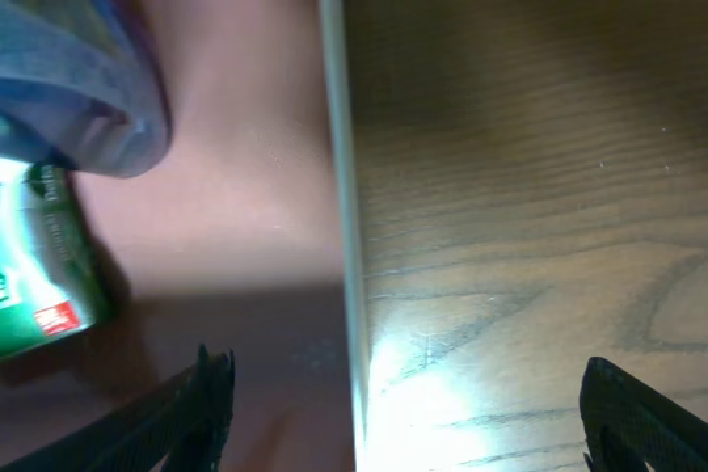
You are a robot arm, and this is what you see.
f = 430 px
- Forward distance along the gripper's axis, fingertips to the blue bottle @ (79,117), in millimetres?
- 61 mm from the fingertips.
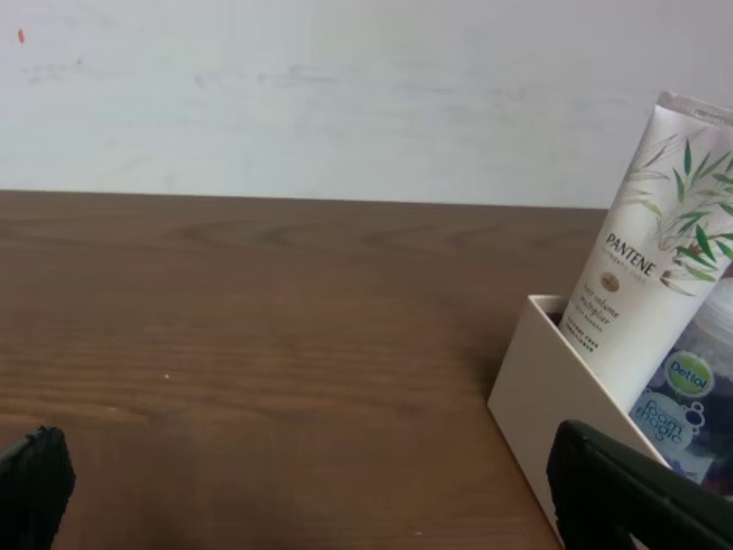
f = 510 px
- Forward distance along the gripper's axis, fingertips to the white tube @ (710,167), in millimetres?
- 139 mm from the fingertips.
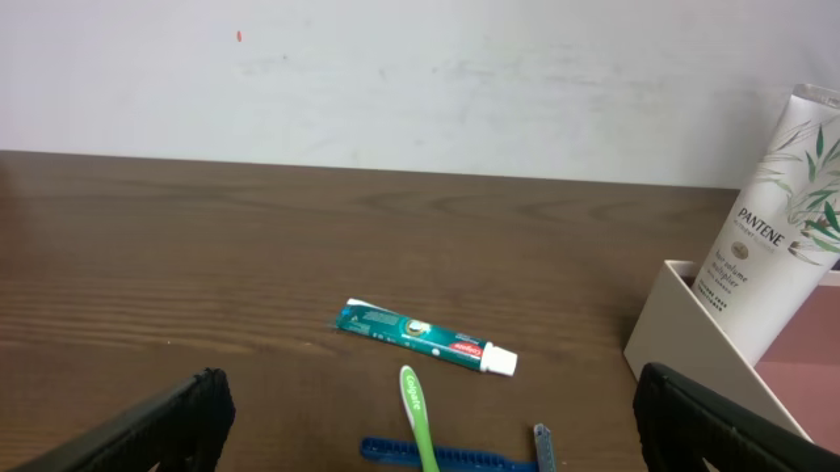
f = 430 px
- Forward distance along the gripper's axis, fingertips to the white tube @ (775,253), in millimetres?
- 126 mm from the fingertips.
